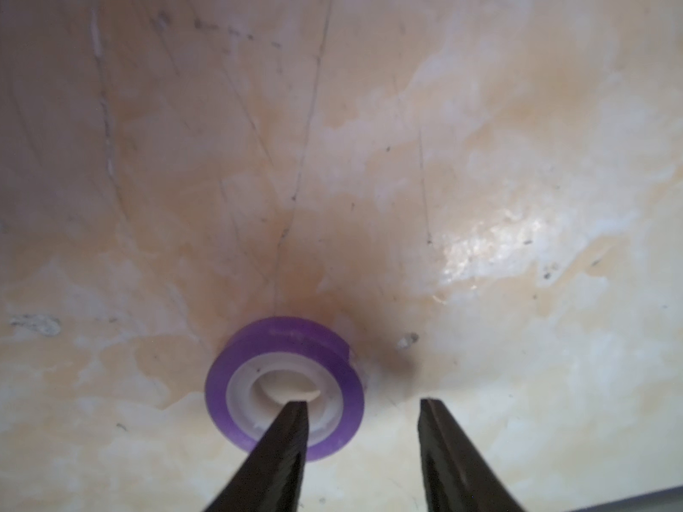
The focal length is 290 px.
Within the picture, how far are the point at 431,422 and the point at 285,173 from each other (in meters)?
0.078

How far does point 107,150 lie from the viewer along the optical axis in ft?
0.272

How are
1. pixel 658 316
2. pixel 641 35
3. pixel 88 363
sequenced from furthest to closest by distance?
pixel 88 363 → pixel 658 316 → pixel 641 35

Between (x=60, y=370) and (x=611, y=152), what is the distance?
192 mm

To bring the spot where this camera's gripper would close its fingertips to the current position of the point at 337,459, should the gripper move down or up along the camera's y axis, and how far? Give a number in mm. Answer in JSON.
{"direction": "down", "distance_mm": 30}

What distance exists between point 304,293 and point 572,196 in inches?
3.32

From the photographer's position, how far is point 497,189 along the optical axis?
7.9cm

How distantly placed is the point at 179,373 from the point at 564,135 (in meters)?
0.143

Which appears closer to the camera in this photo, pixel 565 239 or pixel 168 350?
pixel 565 239

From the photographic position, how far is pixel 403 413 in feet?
0.361

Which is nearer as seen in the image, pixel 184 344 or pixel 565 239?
pixel 565 239

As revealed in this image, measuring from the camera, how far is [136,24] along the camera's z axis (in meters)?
0.072

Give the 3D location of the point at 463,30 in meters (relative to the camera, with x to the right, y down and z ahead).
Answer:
(0.030, -0.051, 0.067)

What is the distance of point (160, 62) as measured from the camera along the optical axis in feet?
0.243

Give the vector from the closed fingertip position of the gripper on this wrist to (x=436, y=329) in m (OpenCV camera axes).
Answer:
(0.026, -0.026, 0.000)

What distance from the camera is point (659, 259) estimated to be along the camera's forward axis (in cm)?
8.2

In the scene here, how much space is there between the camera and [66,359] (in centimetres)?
11.1

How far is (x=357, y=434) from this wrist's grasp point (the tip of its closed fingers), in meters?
0.026

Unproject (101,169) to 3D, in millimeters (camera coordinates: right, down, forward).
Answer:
(-67, -23, 85)

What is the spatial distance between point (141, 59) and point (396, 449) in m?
0.146

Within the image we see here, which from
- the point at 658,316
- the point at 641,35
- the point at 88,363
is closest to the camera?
the point at 641,35

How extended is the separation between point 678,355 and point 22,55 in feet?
0.700

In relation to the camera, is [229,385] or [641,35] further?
[229,385]

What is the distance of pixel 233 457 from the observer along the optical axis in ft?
0.406

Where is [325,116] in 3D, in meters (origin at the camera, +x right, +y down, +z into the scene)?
(-0.004, -0.034, 0.076)

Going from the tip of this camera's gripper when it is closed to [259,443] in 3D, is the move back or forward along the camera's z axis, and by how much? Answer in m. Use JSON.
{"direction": "back", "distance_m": 0.020}

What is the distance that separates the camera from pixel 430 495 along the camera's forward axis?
0.266 feet
